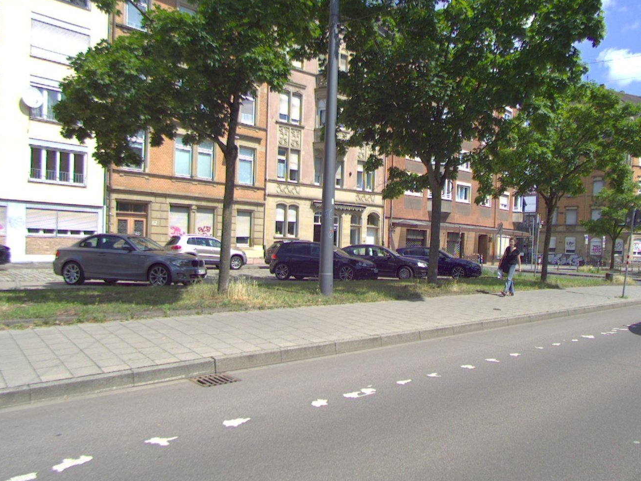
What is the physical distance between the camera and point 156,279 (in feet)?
41.9

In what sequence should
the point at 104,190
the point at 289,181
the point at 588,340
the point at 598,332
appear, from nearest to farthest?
the point at 588,340
the point at 598,332
the point at 104,190
the point at 289,181

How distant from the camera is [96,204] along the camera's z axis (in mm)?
24251

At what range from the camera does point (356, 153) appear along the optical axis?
114 feet

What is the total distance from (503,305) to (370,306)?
3711mm

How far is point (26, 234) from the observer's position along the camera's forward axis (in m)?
22.5

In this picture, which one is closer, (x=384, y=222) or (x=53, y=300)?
(x=53, y=300)

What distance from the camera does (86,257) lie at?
13.3 m

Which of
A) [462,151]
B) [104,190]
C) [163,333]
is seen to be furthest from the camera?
[104,190]

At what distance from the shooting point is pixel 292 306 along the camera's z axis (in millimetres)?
10302

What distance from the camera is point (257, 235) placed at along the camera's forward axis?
1192 inches

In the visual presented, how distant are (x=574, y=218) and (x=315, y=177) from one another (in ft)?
137

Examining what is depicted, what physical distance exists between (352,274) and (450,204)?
25185mm

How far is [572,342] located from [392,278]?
9791mm

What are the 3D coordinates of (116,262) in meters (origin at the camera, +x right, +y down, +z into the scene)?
(-5.37, 0.55, 13.02)

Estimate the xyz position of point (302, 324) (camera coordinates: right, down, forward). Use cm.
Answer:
(-30, 139, 842)

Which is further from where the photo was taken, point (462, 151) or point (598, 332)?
point (462, 151)

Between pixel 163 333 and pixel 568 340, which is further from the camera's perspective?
pixel 568 340

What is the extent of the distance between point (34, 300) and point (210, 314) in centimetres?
336

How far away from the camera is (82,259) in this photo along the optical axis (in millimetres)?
13310

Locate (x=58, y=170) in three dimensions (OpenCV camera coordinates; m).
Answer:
(-14.59, -3.74, 27.66)

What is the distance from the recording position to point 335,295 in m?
12.0

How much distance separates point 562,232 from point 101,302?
6226 cm
